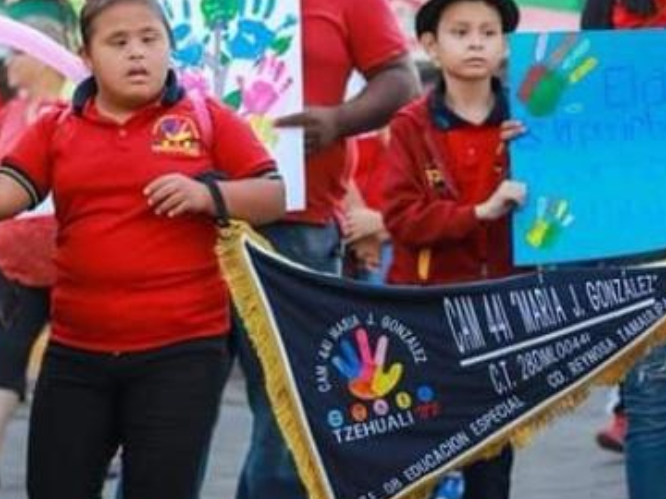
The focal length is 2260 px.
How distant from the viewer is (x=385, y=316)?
552cm

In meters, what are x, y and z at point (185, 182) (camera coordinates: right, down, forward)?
(-0.33, -0.15, 5.10)

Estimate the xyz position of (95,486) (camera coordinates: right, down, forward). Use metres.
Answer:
(-0.55, 0.55, 5.26)

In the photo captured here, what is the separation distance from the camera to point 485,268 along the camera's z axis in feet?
19.5

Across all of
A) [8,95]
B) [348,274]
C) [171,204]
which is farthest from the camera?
[8,95]

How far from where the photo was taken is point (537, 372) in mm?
5595

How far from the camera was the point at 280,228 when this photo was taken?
6378 mm

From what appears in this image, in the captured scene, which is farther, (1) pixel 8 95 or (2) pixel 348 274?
(1) pixel 8 95

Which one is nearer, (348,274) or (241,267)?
(241,267)

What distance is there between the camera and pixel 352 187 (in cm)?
944

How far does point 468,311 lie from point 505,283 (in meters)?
0.12

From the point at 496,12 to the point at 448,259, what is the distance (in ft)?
2.21

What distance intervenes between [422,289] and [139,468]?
862 millimetres

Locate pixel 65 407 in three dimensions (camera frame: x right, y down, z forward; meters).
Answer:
(-0.62, 0.37, 5.22)

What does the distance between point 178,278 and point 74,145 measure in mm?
401

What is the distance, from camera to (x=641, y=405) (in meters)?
5.91

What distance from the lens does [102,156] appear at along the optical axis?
5216 millimetres

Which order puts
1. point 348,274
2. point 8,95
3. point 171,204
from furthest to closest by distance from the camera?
1. point 8,95
2. point 348,274
3. point 171,204

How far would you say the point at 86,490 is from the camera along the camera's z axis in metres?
5.24

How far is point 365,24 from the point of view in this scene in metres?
6.52

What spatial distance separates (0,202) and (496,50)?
1469 millimetres

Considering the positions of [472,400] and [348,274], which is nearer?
[472,400]

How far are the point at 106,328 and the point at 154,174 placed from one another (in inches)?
14.5
